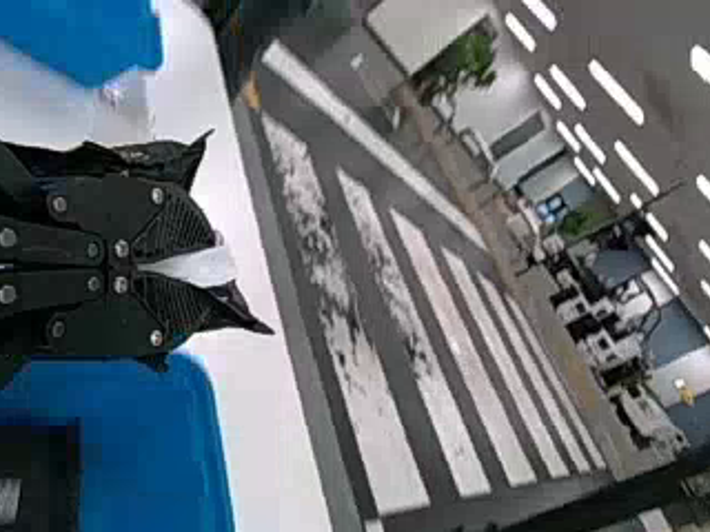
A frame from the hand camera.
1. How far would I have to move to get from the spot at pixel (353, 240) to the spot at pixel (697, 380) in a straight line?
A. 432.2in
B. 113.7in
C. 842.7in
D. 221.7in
D. 221.7in
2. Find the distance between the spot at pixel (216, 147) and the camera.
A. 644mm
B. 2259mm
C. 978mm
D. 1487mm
A. 644mm
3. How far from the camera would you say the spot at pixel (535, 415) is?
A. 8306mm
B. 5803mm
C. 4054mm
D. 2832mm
C. 4054mm
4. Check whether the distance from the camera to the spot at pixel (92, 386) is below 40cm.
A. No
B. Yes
B. Yes
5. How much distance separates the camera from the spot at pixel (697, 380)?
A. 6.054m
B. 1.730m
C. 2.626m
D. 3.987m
A. 6.054m
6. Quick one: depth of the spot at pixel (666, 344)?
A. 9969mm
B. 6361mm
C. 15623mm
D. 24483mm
B. 6361mm
